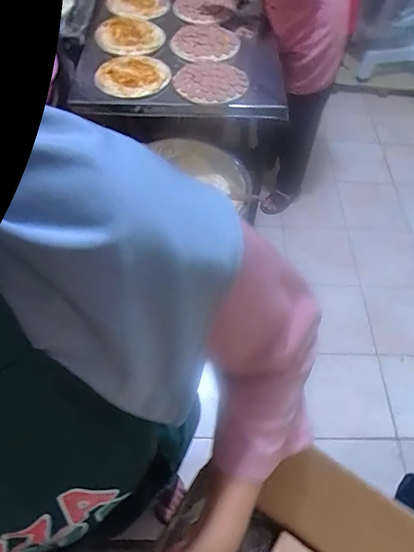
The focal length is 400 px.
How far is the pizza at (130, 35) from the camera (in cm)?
126.1
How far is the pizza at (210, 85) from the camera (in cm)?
113.2
